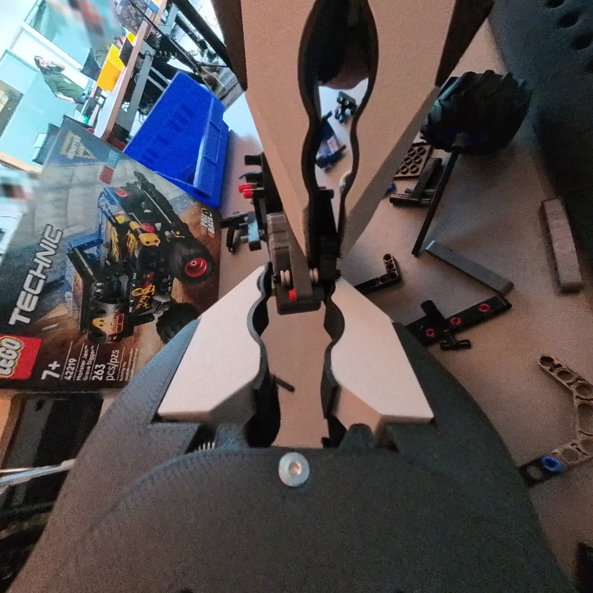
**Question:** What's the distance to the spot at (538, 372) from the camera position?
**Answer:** Roughly 0.130 meters

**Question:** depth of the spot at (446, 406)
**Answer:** Roughly 0.065 meters

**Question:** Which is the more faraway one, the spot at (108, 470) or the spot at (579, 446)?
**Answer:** The spot at (579, 446)

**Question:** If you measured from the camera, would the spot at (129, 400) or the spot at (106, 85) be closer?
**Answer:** The spot at (129, 400)

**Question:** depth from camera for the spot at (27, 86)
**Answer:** Roughly 4.390 meters

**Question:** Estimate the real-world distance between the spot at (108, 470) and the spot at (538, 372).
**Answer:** Roughly 0.183 meters

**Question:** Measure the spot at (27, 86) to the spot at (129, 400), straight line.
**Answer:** Roughly 7.401 meters

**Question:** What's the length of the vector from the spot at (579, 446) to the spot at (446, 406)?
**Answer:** Roughly 0.098 meters

